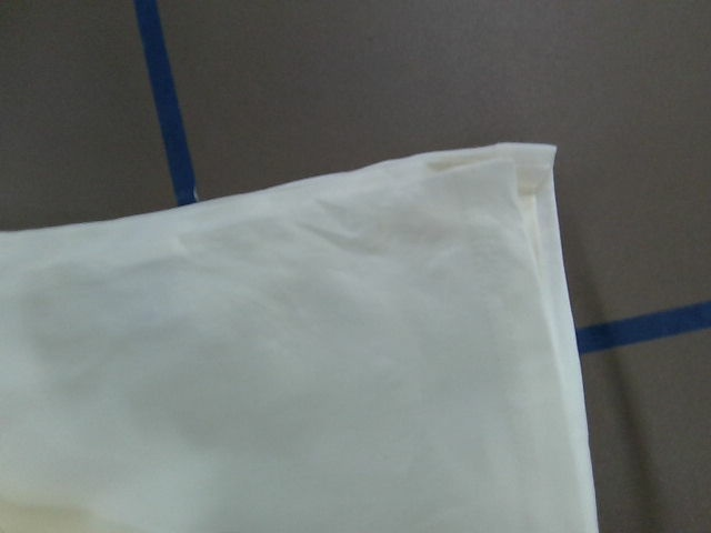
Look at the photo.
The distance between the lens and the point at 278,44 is 215 mm.
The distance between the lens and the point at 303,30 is 215 mm.
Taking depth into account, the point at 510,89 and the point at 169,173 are 144 mm apart.
